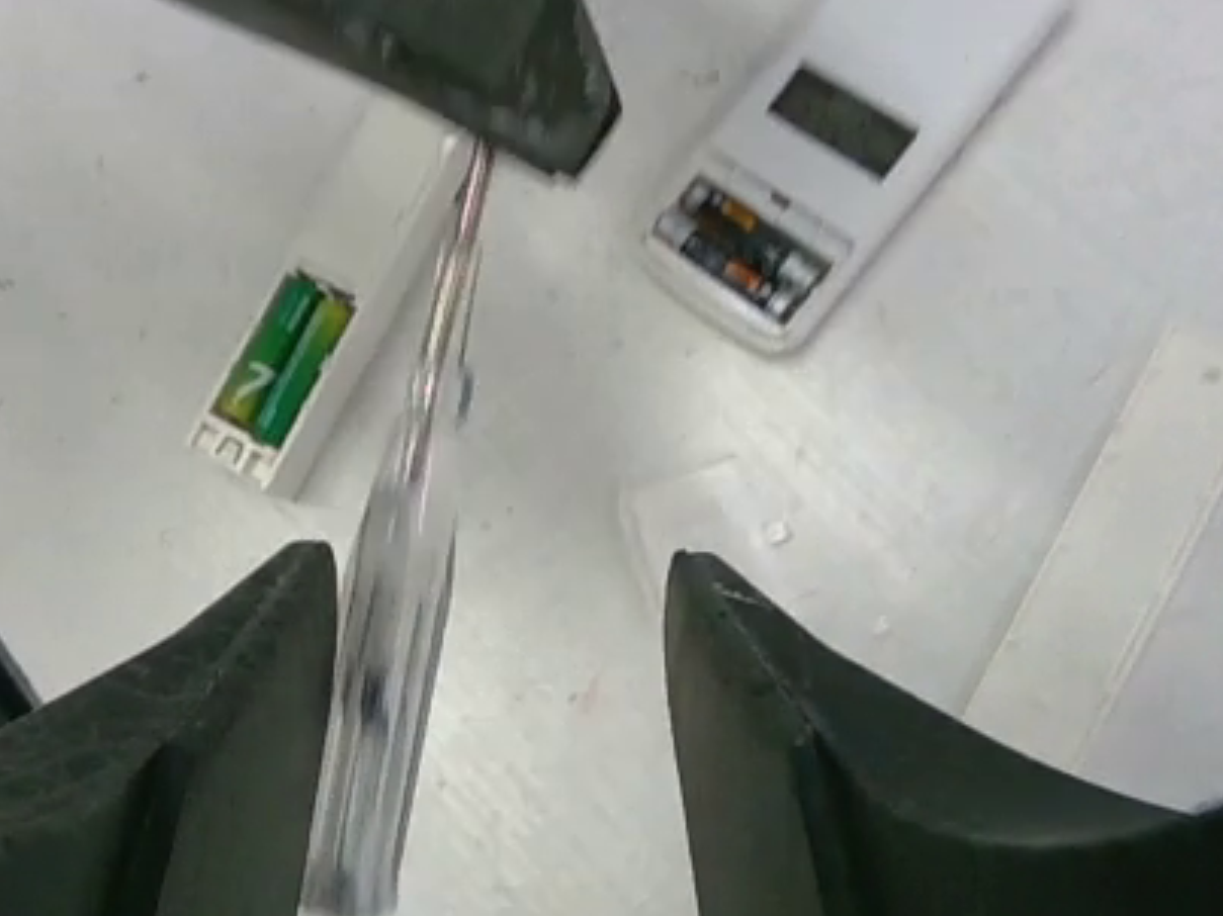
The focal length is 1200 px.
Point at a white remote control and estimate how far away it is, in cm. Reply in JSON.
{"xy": [836, 144], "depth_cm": 31.2}
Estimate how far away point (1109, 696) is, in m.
0.286
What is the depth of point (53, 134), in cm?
38.8
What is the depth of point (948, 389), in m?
0.311
